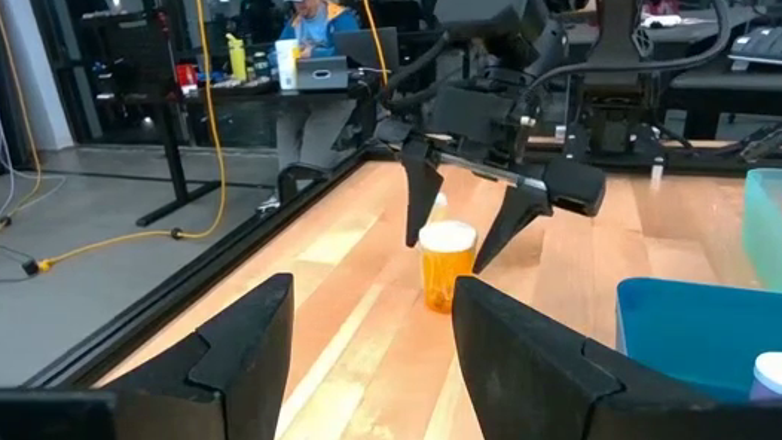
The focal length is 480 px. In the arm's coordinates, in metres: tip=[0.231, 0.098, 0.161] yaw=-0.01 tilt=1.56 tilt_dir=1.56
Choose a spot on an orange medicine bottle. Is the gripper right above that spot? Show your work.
Orange medicine bottle: pixel (446, 262)
Where the gripper would land: below the picture
Error right in the picture ≈ 0.071 m
Error up in the picture ≈ 0.252 m
Picture right, in the arm's axes = (cos(yaw), sin(yaw)) = (cos(-0.01), sin(-0.01)) = (1.000, -0.010)
Picture up, in the arm's axes = (-sin(yaw), cos(yaw)) = (0.010, 1.000)
Move = error right · picture right + error up · picture up = 0.071 · (1.000, -0.010) + 0.252 · (0.010, 1.000) = (0.074, 0.251) m
Target = tip + move = (0.231, 0.098) + (0.074, 0.251) = (0.305, 0.349) m
Distance to move = √(0.074² + 0.251²) = 0.262 m
Lined up (within 0.02 m)? 0.262 ≥ 0.02, so no
